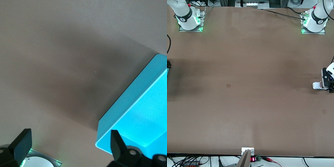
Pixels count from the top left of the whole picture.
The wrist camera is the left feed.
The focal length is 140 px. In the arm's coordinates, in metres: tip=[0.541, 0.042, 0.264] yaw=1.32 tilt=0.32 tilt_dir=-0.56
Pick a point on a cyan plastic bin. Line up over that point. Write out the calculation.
Cyan plastic bin: at (150, 114)
Going straight down, the gripper lands at: (85, 67)
Error right in the picture: about 0.221 m
Error up in the picture: about -0.162 m
Picture right, in the arm's axes = (cos(yaw), sin(yaw)) = (cos(1.32), sin(1.32)) = (0.248, 0.969)
Picture up, in the arm's axes = (-sin(yaw), cos(yaw)) = (-0.969, 0.248)
Move = error right * picture right + error up * picture up = 0.221 * (0.248, 0.969) + (-0.162) * (-0.969, 0.248) = (0.212, 0.174) m
Goal = tip + move = (0.541, 0.042) + (0.212, 0.174) = (0.753, 0.216) m
Length of the move = sqrt(0.212^2 + 0.174^2) = 0.274 m
Lined up to begin with (within 0.02 m)? 0.274 >= 0.02, so no
